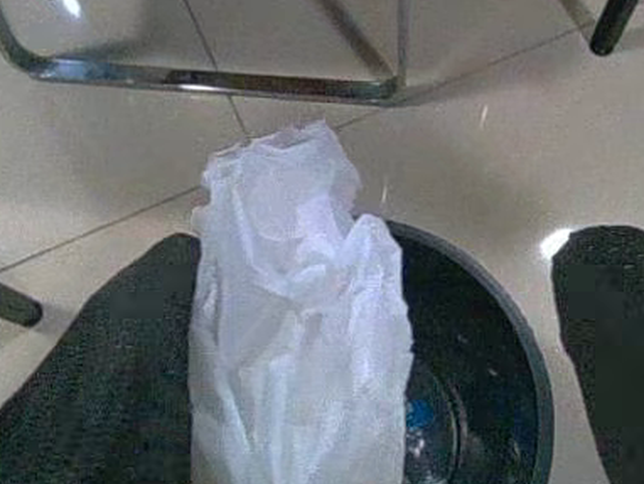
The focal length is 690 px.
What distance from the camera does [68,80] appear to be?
786 mm

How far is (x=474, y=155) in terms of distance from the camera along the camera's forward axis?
725 mm

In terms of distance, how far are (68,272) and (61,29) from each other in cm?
31.5

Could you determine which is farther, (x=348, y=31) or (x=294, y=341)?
(x=348, y=31)

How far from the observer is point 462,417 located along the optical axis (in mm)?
588

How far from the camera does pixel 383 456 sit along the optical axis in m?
0.092

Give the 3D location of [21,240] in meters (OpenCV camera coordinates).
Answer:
(-0.320, -0.002, 0.725)

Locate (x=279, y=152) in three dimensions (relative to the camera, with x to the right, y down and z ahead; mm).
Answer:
(-7, -14, 103)

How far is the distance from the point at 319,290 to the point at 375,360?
12 mm

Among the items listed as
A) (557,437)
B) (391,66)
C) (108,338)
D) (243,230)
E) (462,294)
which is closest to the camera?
(108,338)

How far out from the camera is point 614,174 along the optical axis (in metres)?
0.708

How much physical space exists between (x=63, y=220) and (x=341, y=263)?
0.697 meters

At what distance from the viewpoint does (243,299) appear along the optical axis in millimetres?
89

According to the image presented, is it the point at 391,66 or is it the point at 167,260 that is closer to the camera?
the point at 167,260

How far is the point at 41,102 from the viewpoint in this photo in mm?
783

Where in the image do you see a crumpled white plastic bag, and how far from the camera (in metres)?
[294,381], 0.088 metres

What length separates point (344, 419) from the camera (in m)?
0.090
